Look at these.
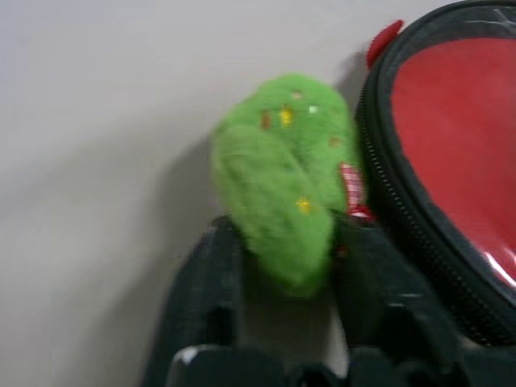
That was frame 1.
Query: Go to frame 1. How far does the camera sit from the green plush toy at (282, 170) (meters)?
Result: 0.087 metres
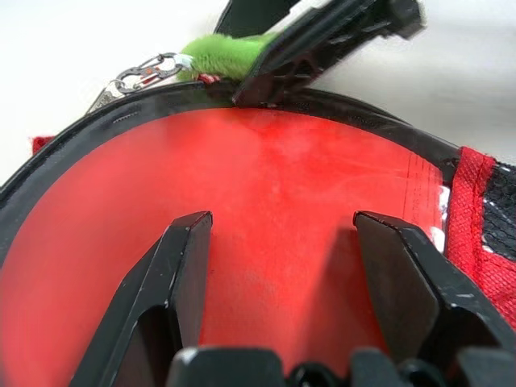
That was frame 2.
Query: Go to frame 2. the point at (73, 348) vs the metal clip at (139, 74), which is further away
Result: the metal clip at (139, 74)
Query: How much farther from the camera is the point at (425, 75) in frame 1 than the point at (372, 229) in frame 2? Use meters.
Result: 0.040 metres
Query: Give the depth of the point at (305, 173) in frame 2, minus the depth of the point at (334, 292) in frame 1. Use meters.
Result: 0.038 metres
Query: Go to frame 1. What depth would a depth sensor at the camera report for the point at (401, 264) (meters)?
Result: 0.076 metres
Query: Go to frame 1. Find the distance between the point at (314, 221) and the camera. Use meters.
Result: 0.083 metres
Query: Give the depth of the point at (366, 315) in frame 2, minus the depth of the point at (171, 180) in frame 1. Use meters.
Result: -0.022 metres
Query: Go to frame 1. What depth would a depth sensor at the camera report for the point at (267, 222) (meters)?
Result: 0.081 metres
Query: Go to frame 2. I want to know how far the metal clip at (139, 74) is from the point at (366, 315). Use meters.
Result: 0.160 metres
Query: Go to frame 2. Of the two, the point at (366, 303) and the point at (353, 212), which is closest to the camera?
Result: the point at (366, 303)
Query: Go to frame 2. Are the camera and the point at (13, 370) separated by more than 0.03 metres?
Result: yes
